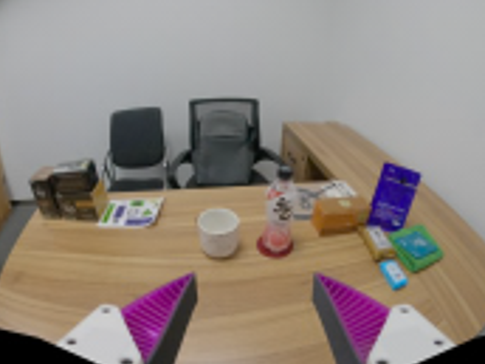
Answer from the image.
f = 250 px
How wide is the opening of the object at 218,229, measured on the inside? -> 83 millimeters
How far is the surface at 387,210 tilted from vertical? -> 23°
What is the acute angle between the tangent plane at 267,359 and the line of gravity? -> 90°
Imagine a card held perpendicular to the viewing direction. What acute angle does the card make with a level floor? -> 60°
